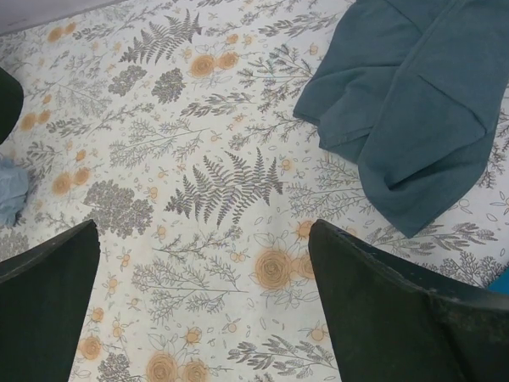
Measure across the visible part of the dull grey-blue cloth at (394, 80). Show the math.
Actual size ≈ 18.9 cm
Endpoints: (324, 58), (498, 112)
Apparent size = √((498 − 324)² + (112 − 58)²) = 182 px
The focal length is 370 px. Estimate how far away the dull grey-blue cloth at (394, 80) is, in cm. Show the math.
Distance = focal length × actual size ÷ apparent size = 370 × 18.9 ÷ 182 = 38.4 cm
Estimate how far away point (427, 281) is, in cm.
8.3
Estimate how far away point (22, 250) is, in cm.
56.9
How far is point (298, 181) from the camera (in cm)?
42.0
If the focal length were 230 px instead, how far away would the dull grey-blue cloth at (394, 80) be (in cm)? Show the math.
Distance = focal length × actual size ÷ apparent size = 230 × 18.9 ÷ 182 = 23.9 cm
